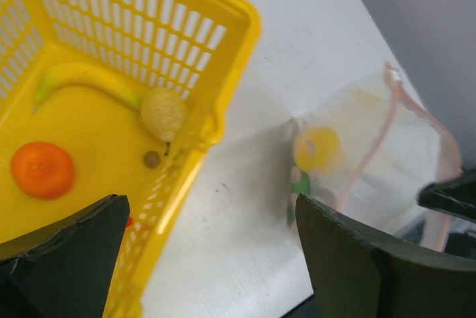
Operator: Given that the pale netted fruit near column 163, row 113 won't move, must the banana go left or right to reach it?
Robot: right
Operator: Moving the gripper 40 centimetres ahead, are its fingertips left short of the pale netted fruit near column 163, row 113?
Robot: no
